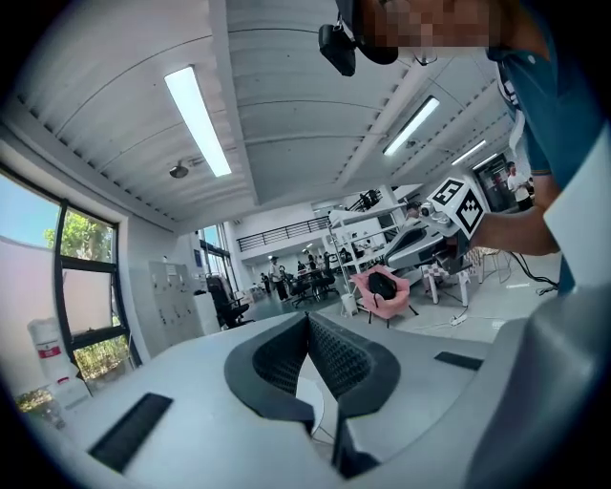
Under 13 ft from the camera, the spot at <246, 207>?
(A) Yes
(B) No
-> A
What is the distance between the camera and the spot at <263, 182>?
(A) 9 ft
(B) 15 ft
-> A
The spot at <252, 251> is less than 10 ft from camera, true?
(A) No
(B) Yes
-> A
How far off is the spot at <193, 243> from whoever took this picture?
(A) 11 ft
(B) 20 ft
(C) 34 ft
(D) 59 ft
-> A
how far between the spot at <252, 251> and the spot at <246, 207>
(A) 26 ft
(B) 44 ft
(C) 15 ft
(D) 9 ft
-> D
